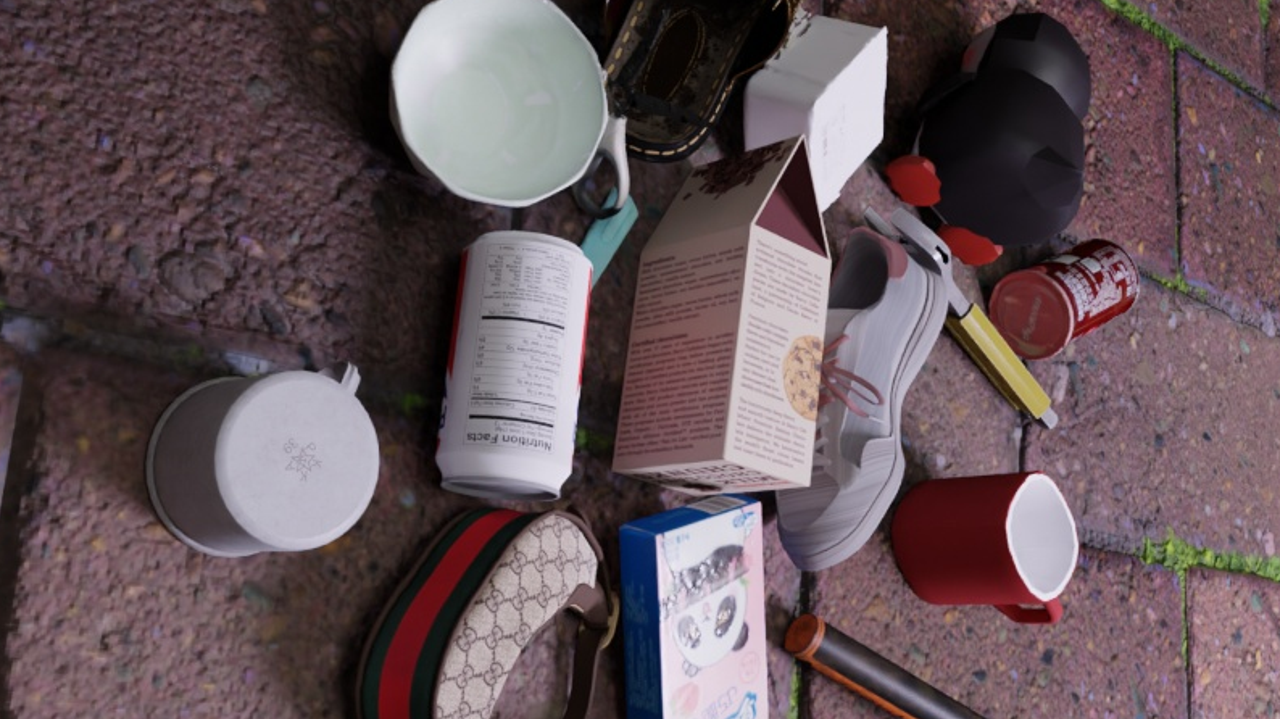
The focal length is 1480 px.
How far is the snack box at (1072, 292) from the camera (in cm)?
117.2
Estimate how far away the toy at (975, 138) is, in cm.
110.1
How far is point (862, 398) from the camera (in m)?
0.895
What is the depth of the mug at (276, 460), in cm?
68.2
